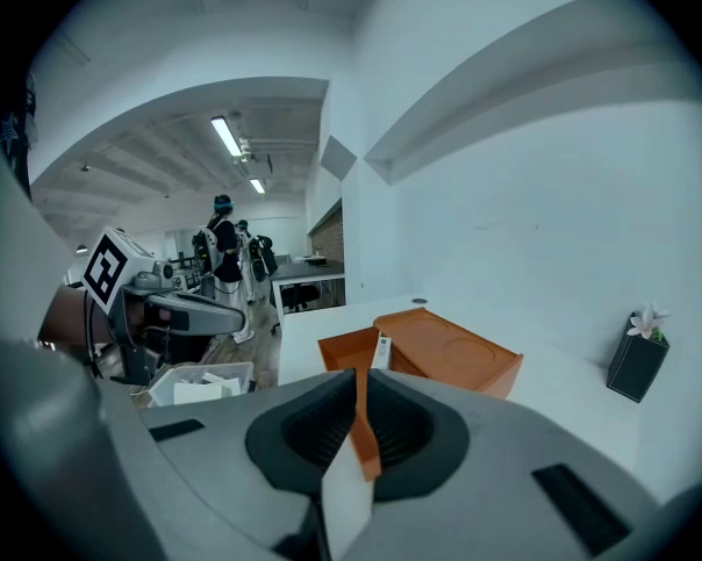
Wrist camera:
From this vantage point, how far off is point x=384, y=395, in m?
The estimated depth of point x=384, y=395 from the camera is 0.083 m.
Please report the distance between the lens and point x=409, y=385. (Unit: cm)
The depth of point x=409, y=385 is 7.9 cm.
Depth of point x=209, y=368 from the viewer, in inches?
Along the camera's viewing axis, point x=209, y=368 is 34.0 in out.
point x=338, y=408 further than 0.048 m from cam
Yes
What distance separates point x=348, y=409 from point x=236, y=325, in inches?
Measured point to point, point x=348, y=409 and point x=236, y=325 are 5.5 in apart.
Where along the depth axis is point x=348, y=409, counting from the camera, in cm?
In camera coordinates, point x=348, y=409 has a depth of 8.8 cm.
